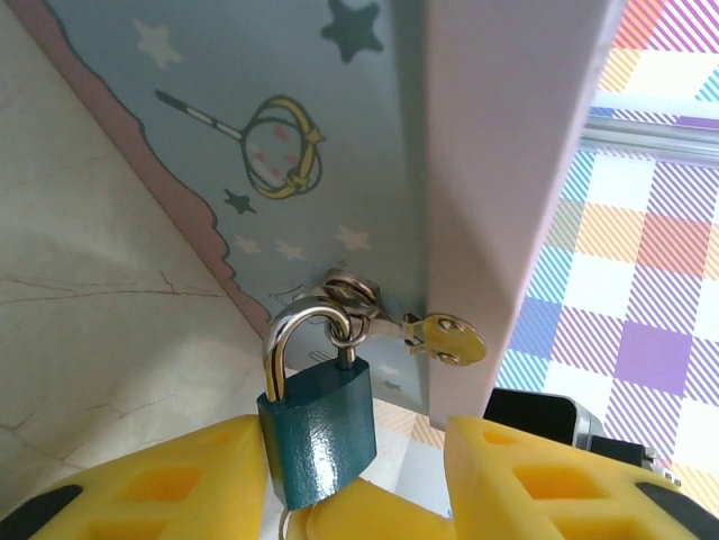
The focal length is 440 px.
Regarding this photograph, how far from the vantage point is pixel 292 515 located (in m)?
0.097

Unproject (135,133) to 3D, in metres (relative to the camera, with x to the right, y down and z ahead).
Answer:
(-0.038, -0.024, 0.076)

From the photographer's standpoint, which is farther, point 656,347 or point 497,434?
point 656,347

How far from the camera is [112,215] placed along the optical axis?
0.273ft

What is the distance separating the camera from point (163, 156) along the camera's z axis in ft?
0.259

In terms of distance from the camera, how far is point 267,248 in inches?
3.71

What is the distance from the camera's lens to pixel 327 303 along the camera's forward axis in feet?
0.290

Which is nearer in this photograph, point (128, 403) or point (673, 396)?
point (128, 403)

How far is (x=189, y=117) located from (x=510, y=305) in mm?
62

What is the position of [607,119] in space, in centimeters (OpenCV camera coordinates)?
(40.7, -24.3, 70.1)

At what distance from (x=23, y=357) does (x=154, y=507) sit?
0.122 feet

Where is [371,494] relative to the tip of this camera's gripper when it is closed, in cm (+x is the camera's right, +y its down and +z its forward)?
(0.3, 1.5, 0.6)

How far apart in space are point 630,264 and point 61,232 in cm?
76.2

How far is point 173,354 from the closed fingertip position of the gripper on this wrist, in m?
0.051

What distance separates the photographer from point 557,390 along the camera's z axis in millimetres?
651

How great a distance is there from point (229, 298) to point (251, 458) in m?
0.058

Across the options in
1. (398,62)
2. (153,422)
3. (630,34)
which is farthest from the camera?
(630,34)

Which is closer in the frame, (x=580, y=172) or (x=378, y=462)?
(x=378, y=462)

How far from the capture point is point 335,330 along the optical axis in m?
0.094

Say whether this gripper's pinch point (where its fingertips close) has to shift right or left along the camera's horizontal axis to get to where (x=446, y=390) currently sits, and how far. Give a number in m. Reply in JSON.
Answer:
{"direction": "right", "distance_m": 0.025}

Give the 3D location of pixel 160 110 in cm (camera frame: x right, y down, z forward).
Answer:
(-3.0, -2.5, 6.9)

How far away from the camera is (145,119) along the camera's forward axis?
0.072 m

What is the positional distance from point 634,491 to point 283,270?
7.4 cm

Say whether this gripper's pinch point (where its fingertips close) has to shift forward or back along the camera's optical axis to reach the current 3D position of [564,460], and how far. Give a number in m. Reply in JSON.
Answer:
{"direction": "back", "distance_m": 0.023}

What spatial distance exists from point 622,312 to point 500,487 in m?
0.708

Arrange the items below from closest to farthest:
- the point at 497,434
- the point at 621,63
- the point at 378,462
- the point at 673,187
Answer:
the point at 497,434 < the point at 378,462 < the point at 621,63 < the point at 673,187

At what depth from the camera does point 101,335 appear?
88 mm
